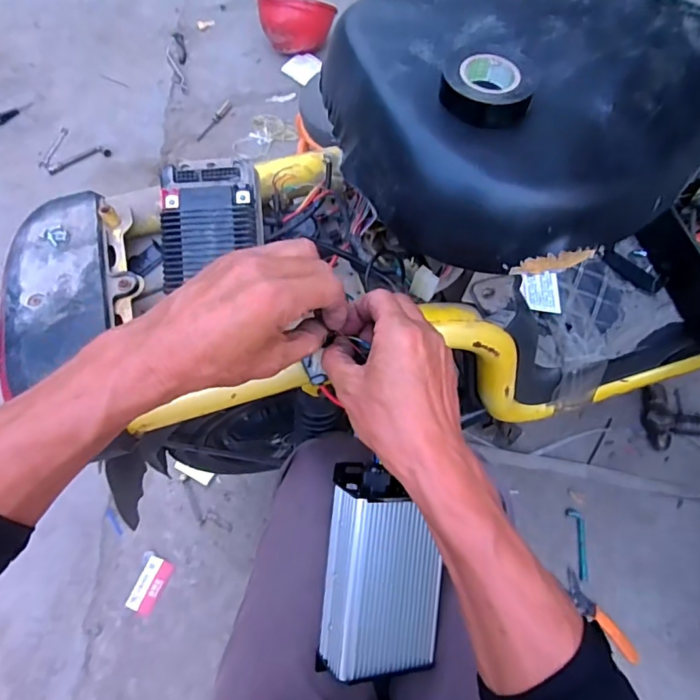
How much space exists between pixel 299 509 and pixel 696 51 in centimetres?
48.7

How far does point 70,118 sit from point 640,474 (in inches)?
64.65

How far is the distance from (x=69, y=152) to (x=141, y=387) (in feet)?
4.445

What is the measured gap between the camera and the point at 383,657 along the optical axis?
421 millimetres

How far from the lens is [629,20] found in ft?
1.224

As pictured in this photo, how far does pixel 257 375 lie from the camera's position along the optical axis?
0.337 m

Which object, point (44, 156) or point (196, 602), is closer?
point (196, 602)

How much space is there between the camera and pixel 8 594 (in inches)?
33.60

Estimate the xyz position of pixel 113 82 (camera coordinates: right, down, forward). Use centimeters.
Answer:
(-68.2, -77.1, 146.3)

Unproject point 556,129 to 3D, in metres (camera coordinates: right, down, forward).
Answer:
(0.135, -0.144, 0.332)

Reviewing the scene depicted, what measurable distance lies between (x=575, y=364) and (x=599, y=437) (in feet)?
1.249

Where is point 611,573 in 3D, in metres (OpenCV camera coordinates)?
(0.427, 0.365, 0.827)

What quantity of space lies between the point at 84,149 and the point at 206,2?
0.694m

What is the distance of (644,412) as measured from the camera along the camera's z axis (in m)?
0.931

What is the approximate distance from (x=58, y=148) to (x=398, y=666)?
1497mm

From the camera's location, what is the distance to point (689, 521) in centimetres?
84.6

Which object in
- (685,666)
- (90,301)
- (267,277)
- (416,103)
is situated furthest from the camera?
(685,666)

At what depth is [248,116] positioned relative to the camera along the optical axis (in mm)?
1408

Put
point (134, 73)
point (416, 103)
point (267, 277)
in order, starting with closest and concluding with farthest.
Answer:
point (267, 277) < point (416, 103) < point (134, 73)

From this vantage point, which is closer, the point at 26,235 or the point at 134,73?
the point at 26,235

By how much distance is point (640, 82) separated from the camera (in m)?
0.346

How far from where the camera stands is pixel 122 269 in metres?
0.482

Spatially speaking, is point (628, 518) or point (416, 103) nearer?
point (416, 103)
